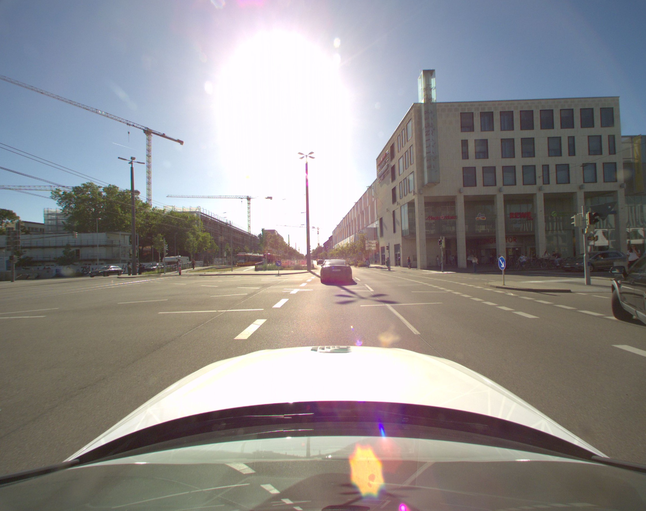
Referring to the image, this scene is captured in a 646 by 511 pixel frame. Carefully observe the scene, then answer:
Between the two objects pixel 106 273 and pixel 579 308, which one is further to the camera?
pixel 106 273

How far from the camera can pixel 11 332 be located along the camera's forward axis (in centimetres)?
517

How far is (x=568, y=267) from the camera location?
19.6 metres

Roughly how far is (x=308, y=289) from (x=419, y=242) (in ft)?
73.9

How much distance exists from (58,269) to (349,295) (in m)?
66.1

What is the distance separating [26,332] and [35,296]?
31.4 feet

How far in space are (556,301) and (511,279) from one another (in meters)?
7.34

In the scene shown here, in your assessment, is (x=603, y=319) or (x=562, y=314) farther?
(x=562, y=314)

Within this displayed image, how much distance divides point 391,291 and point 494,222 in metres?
31.9

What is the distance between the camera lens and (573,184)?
30.7 metres

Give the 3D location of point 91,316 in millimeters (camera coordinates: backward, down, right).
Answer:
(-6697, 1691, -6529)

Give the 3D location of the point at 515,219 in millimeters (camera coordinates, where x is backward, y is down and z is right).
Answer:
(-33952, -4740, 26343)

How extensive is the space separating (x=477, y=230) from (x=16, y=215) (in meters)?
126

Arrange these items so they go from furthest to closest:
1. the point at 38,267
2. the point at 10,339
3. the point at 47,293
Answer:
the point at 38,267 > the point at 47,293 > the point at 10,339

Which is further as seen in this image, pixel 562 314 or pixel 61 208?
pixel 61 208

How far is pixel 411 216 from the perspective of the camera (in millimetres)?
33872

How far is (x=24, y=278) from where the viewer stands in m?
39.5

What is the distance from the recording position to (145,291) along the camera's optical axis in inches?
474

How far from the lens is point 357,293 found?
10.0 metres

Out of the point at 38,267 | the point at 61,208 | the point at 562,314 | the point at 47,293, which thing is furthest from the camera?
the point at 61,208

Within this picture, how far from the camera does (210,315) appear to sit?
666 cm

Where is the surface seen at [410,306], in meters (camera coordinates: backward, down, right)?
(-7.16, 1.53, 2.47)

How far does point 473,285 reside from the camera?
11749mm
